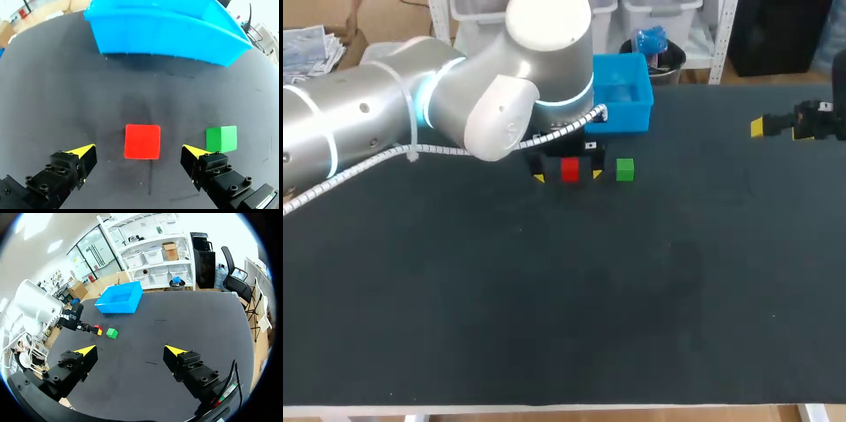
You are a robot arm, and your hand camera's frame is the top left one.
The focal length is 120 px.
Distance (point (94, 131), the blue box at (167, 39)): 138 mm
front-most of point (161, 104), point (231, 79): Point (161, 104)
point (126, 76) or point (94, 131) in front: Point (94, 131)
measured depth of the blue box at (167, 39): 125 mm
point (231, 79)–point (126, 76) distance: 180 mm
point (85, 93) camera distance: 133 mm
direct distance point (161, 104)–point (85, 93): 93 mm
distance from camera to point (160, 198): 104 mm
